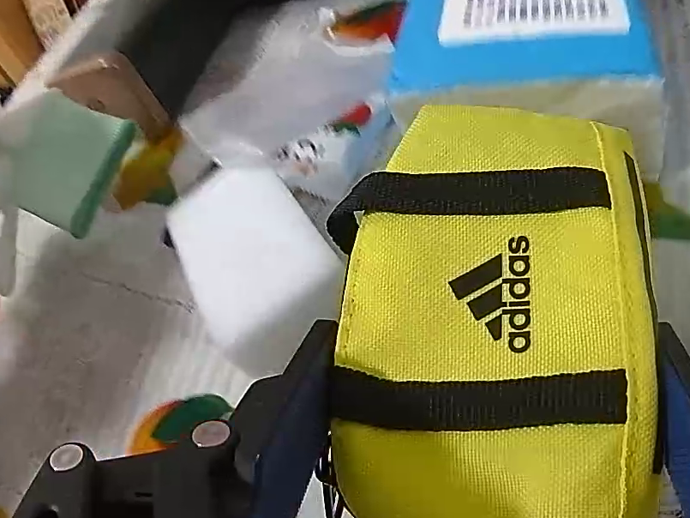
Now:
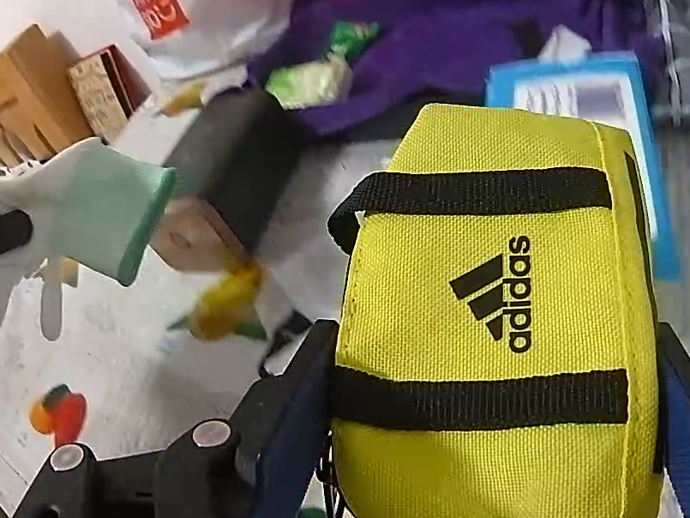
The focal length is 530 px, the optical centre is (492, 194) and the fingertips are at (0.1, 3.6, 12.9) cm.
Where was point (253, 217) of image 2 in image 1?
[179, 82]
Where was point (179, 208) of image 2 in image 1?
[97, 68]
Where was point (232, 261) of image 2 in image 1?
[152, 127]
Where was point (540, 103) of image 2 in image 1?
out of view
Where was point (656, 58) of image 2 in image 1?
out of view
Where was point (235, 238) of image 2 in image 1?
[157, 103]
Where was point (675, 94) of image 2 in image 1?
out of view
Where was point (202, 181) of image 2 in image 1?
[123, 38]
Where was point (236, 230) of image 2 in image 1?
[159, 95]
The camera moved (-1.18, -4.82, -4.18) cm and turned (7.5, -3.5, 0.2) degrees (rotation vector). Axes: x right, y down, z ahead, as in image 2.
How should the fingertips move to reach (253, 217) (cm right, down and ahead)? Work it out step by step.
In image 1: (179, 82)
Lens distortion: too large to triangulate
Estimated depth ≈ 33.3 cm
Right of the camera ≈ -16.2 cm
Down from the camera ≈ 1.5 cm
Offset = (right, down, depth) - fingertips = (-16.2, 1.5, 33.3) - (0.1, 3.6, 12.9) = (-16.3, -2.1, 20.4) cm
Between the fingers? no
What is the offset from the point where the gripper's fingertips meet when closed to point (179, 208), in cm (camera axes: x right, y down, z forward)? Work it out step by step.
In image 1: (97, 68)
Lens distortion: too large to triangulate
Estimated depth ≈ 28.8 cm
Right of the camera ≈ -19.5 cm
Down from the camera ≈ 0.9 cm
Offset = (right, down, depth) - fingertips = (-19.5, 0.9, 28.8) - (0.1, 3.6, 12.9) = (-19.6, -2.7, 15.9) cm
Between the fingers? no
